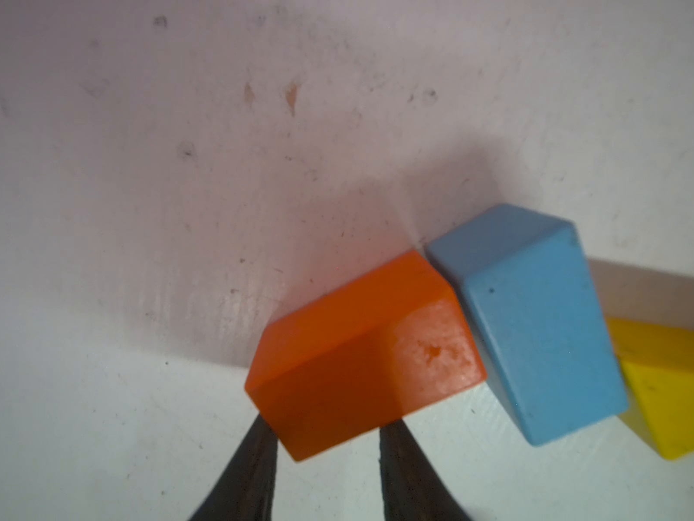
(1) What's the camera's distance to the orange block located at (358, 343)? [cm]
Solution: 7.5 cm.
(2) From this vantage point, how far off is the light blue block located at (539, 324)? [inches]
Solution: 3.1 in.
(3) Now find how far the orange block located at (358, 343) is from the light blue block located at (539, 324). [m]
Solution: 0.046 m.
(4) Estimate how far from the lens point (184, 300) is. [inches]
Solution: 3.9 in.
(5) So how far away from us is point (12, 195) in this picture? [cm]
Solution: 8.4 cm.
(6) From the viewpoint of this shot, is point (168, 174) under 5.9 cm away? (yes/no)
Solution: No.
